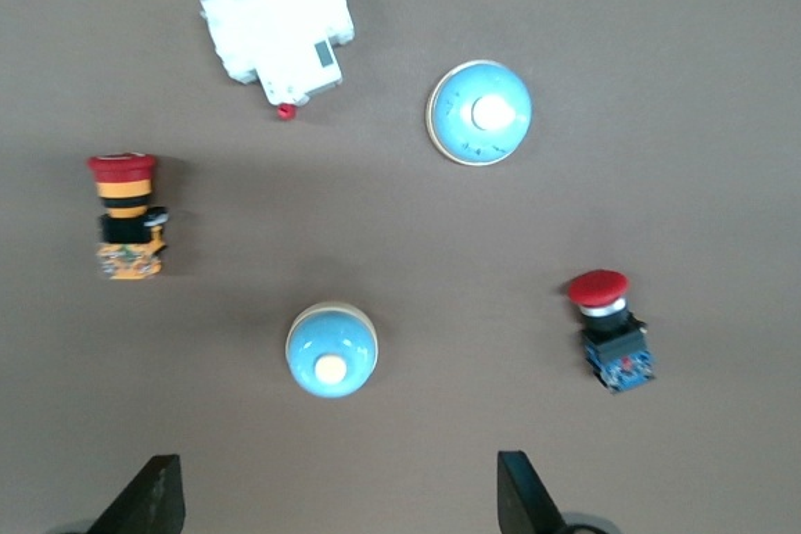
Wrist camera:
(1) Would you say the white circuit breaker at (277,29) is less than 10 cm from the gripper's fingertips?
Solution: No.
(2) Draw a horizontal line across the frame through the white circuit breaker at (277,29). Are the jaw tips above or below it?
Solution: Below.
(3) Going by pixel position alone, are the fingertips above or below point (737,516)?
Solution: Above.
